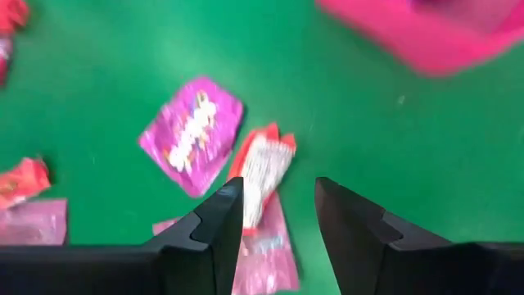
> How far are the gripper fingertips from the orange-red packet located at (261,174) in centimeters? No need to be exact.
approximately 7 centimetres
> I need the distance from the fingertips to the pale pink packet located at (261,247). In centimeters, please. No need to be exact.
approximately 9 centimetres
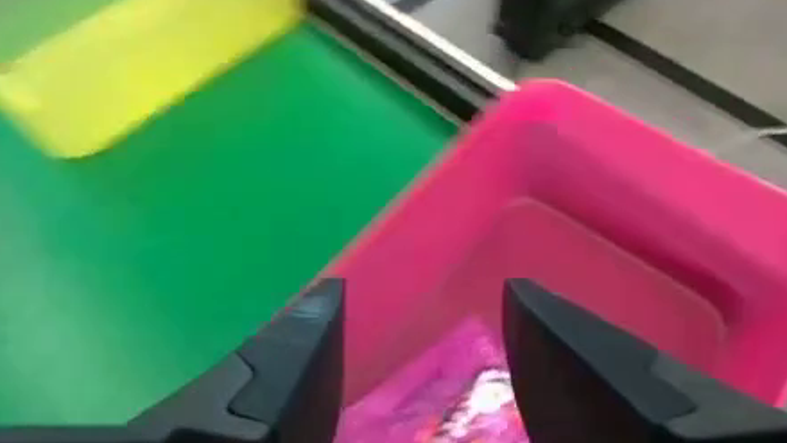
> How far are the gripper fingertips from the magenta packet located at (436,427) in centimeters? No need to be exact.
approximately 11 centimetres
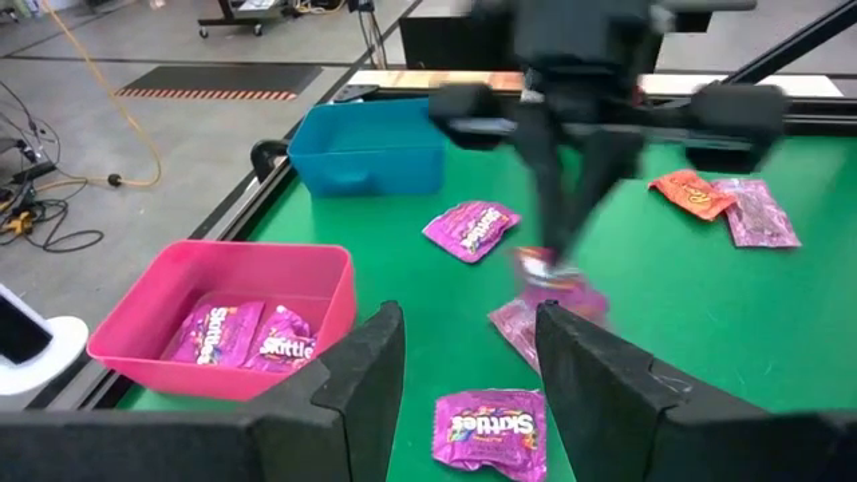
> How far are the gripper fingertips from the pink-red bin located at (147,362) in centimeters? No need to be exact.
approximately 30 centimetres
